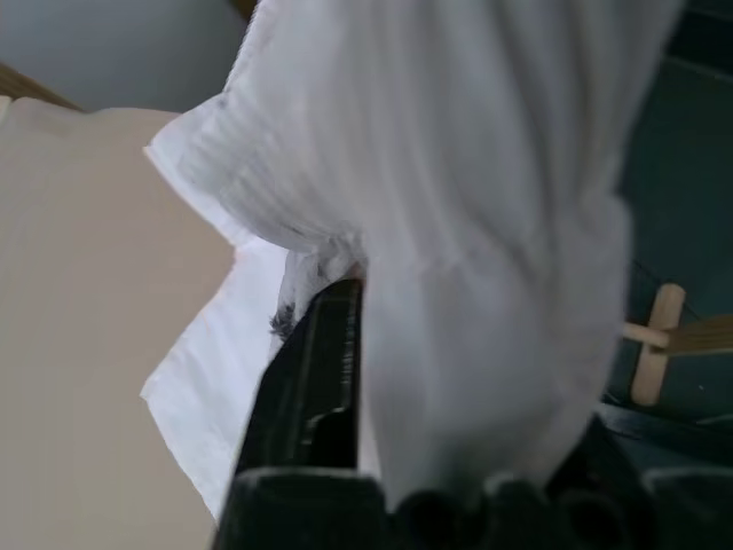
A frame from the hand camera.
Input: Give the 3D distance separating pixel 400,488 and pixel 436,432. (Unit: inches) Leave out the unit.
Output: 0.5
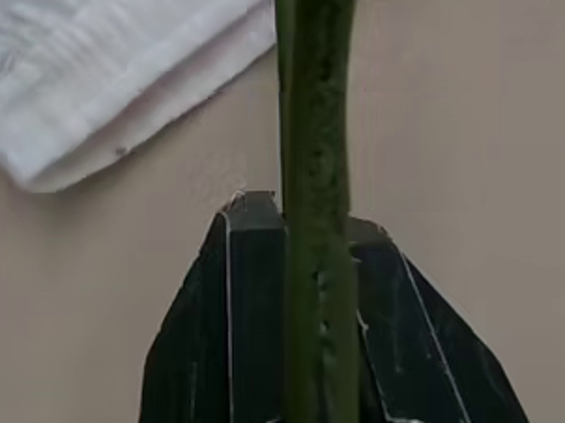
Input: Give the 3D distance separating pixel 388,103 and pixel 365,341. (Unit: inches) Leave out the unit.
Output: 5.8
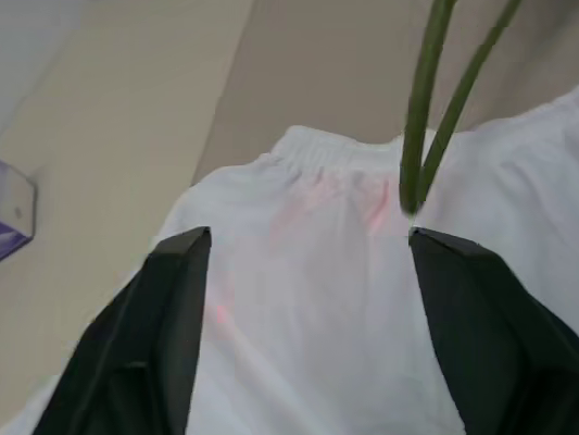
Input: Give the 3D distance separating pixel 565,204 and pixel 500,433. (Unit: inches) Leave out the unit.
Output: 7.2
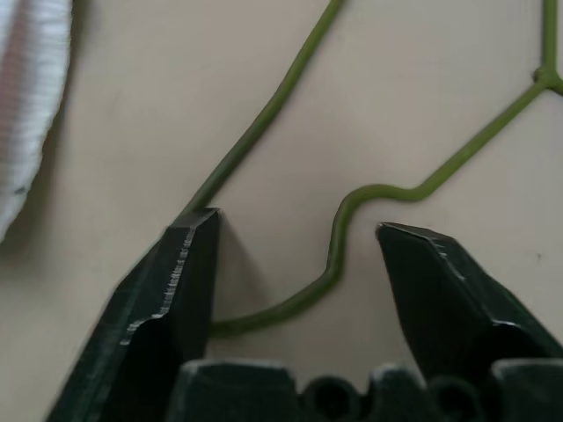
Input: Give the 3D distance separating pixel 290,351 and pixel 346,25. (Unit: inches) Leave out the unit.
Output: 4.2
